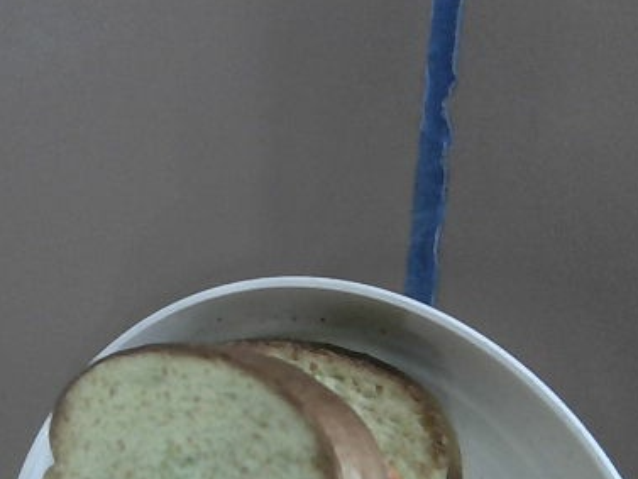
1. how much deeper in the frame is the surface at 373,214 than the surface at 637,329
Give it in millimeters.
About 34 millimeters.
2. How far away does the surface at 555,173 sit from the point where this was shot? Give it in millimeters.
About 226 millimeters.
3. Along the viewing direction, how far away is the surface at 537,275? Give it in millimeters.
About 222 millimeters.
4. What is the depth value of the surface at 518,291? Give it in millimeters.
About 223 millimeters.
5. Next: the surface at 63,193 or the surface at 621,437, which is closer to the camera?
The surface at 621,437.
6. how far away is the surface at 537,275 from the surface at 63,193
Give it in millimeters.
About 176 millimeters.
